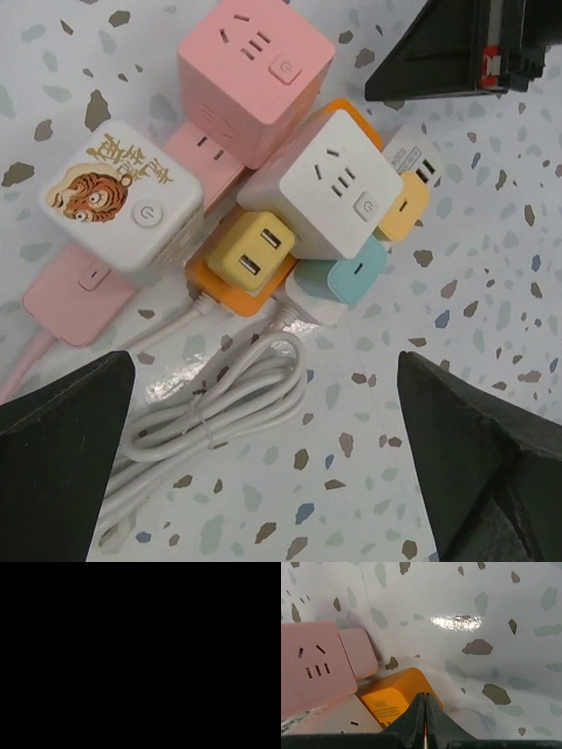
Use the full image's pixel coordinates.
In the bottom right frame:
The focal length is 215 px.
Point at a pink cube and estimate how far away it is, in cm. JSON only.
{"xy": [298, 671], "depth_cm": 13.6}
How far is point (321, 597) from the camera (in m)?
0.192
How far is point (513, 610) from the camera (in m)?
0.120
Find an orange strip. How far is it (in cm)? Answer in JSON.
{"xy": [393, 695], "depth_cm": 16.6}
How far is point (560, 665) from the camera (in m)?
0.123
